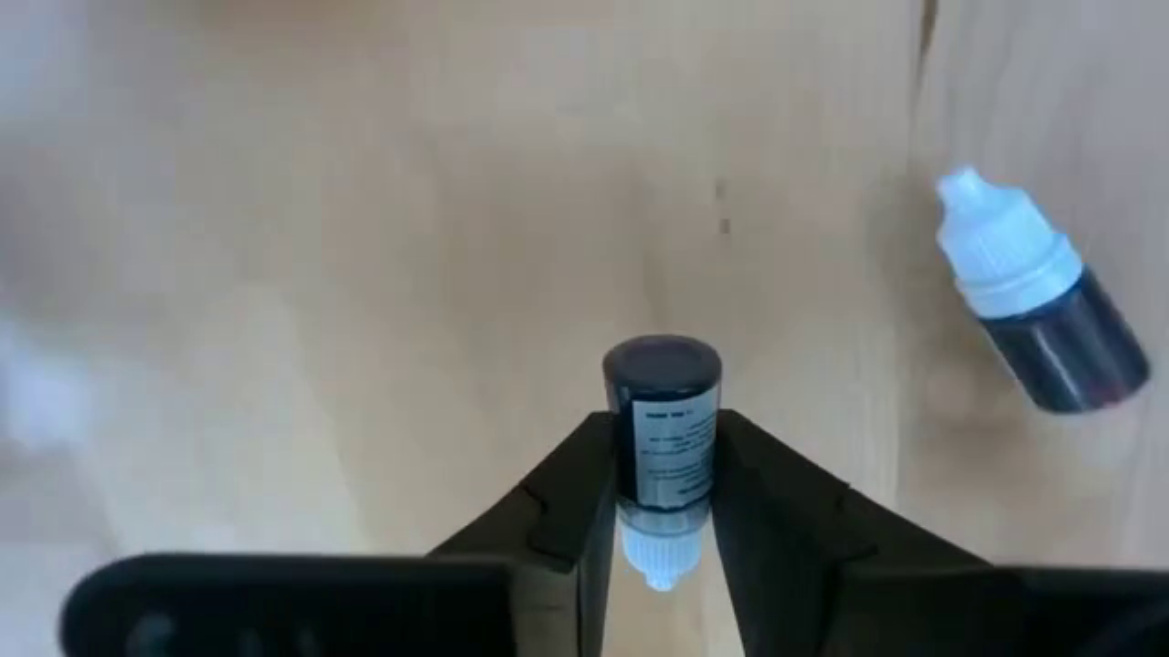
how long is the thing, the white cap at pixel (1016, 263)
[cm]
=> Around 2.6 centimetres
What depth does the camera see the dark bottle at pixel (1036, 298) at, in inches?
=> Around 3.8 inches
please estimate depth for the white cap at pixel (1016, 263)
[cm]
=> Around 9.6 centimetres
